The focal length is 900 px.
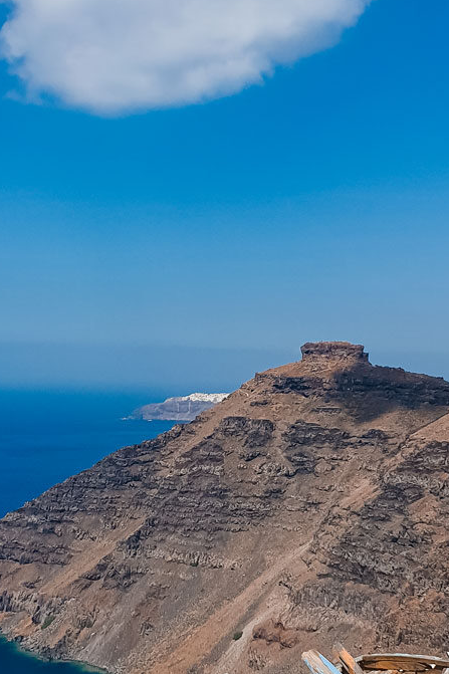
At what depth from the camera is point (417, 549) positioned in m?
49.5

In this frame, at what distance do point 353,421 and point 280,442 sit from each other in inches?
227

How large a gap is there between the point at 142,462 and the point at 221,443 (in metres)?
7.49

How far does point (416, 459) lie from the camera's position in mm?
53907

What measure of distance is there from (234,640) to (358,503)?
11502 mm

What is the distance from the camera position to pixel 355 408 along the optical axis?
69812 mm

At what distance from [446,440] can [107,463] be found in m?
31.5

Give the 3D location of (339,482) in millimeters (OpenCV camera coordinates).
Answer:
(8167, 10463, 63033)

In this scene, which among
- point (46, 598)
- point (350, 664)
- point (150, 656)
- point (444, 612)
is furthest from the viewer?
point (46, 598)

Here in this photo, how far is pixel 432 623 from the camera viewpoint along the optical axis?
4516 cm

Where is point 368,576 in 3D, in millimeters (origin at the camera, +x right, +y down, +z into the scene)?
(8238, 13741, 50054)

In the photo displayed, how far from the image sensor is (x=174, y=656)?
53665 millimetres

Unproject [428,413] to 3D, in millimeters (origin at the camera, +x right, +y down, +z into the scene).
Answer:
(15695, 6003, 68488)

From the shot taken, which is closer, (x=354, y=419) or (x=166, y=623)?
(x=166, y=623)

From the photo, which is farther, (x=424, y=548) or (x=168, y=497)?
(x=168, y=497)

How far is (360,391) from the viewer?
2809 inches

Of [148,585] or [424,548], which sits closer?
[424,548]

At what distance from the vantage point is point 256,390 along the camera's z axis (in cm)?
7542

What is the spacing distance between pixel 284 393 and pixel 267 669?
29.5m

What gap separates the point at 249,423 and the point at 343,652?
214ft

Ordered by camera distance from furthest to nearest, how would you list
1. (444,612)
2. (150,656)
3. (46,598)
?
(46,598)
(150,656)
(444,612)

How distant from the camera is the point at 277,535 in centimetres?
6134

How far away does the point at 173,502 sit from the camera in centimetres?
6683
